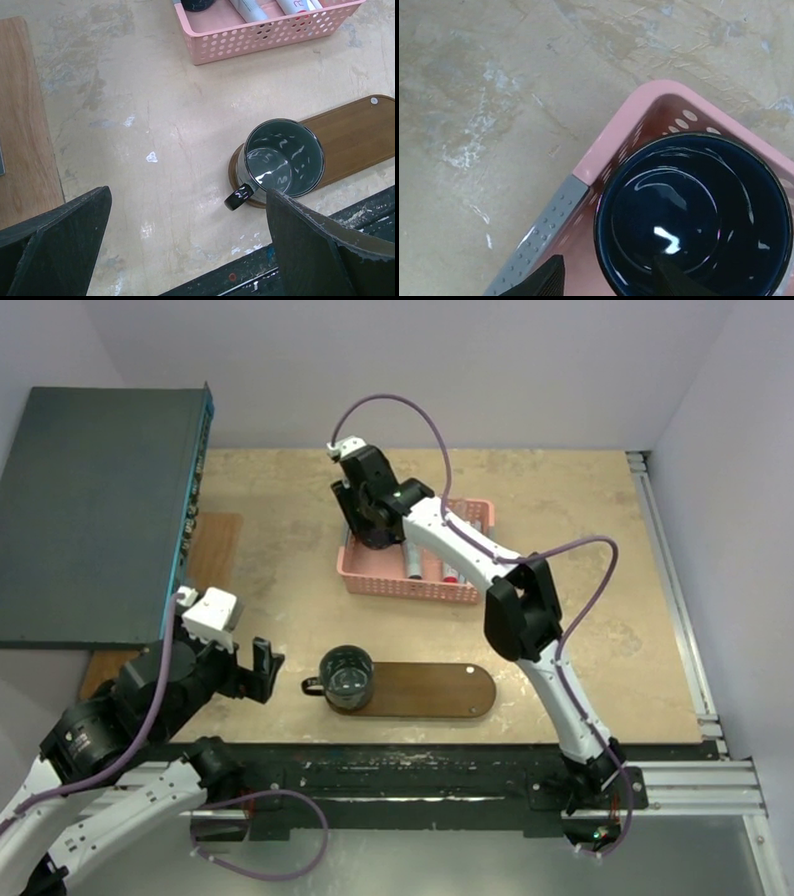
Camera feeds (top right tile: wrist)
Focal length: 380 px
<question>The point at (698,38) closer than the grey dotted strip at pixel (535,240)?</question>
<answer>no</answer>
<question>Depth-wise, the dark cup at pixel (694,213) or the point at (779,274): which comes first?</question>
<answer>The point at (779,274) is nearer.</answer>
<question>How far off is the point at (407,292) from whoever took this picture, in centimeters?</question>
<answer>Maybe 24.1 centimeters.</answer>
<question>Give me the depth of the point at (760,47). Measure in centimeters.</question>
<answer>The camera is 26.9 centimeters from the point at (760,47).</answer>
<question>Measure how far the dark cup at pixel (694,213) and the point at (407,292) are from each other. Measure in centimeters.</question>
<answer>That's roughly 19.1 centimeters.</answer>
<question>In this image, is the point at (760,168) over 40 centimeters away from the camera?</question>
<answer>no</answer>
